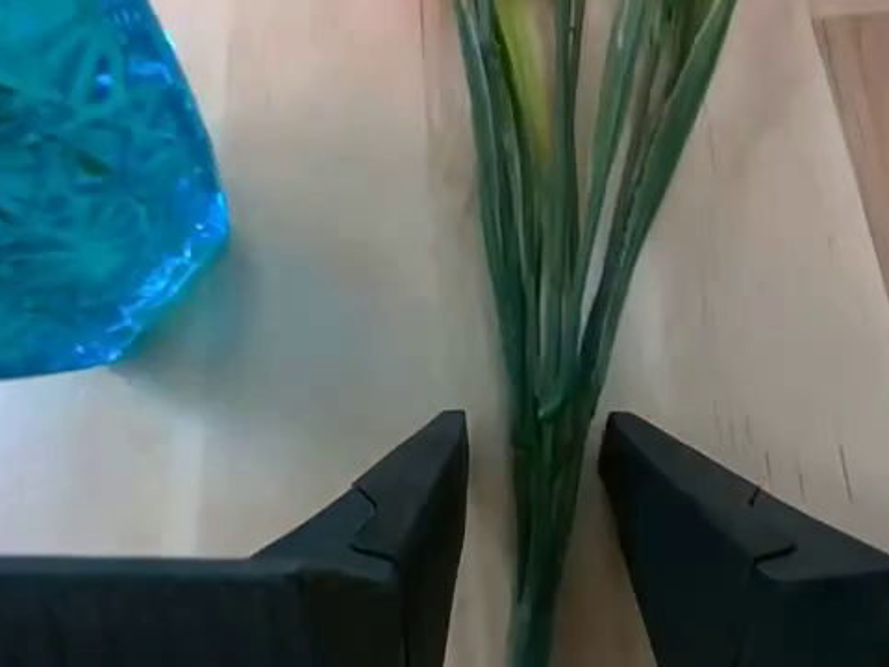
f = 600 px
Q1. Which direction, left or right, would a camera pan that heads away from the blue vase at [23, 186]?
A1. right

Q2. Filling the blank in 'the green stems at [541, 278] is to the ___ of the blue vase at [23, 186]', which word makes it true, left or right?
A2. right

Q3. Suppose a radar at the camera lens pinged once. Would the echo off the green stems at [541, 278] arrive after the echo off the blue vase at [23, 186]?
A3. yes

Q4. If the camera were focused on the blue vase at [23, 186], would switching to the green stems at [541, 278] mean focusing farther away?
A4. yes

